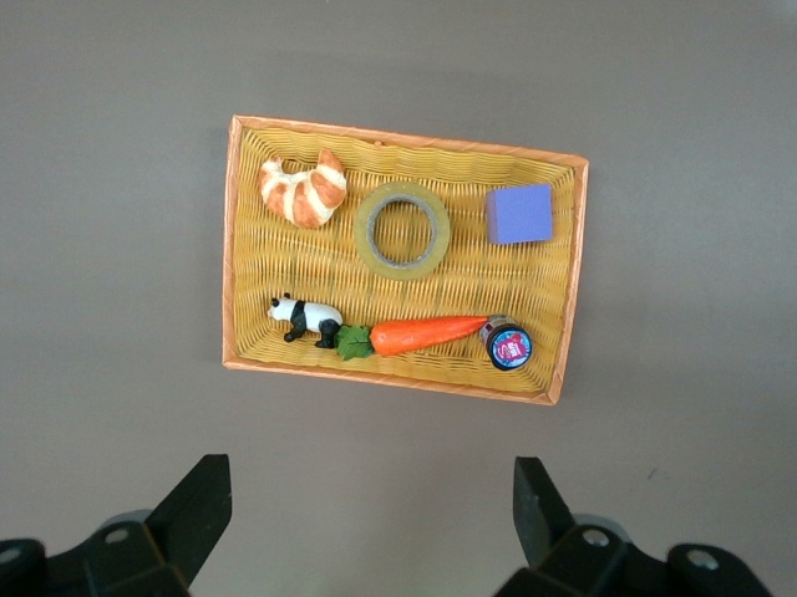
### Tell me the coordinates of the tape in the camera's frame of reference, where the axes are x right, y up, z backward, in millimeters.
[-15, 125, -545]

